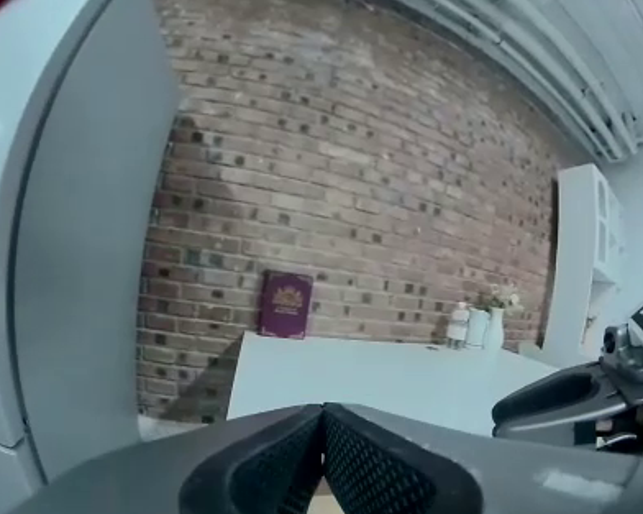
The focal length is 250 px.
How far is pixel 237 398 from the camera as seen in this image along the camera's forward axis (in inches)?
15.26

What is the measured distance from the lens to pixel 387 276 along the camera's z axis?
960 millimetres

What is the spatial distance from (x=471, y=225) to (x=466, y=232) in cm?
4.9

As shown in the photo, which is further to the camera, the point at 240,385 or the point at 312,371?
the point at 312,371

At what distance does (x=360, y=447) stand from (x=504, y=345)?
157.9cm

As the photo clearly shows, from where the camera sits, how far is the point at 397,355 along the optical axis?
799 millimetres

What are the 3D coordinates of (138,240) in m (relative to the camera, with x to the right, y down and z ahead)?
(-0.531, -0.055, 0.628)

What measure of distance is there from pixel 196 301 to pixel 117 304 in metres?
0.264

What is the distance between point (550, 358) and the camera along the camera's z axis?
3.706ft

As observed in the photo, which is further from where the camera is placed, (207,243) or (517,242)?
(517,242)

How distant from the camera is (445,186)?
3.433ft

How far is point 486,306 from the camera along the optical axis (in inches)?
41.61

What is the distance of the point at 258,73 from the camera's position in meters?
0.829

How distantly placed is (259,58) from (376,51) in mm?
540

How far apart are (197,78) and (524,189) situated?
1754 mm

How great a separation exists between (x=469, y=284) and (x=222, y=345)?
44.05 inches

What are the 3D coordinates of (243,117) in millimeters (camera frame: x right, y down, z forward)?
(-279, -506, 816)

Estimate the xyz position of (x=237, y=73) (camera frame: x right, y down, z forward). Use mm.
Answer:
(-320, -704, 807)

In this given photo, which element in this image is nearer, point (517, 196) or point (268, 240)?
point (268, 240)

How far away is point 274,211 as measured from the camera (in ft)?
2.769

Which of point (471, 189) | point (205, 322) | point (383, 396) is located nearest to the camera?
point (383, 396)

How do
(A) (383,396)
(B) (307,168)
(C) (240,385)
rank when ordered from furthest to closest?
(B) (307,168) > (A) (383,396) > (C) (240,385)

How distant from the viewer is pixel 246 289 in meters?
0.815
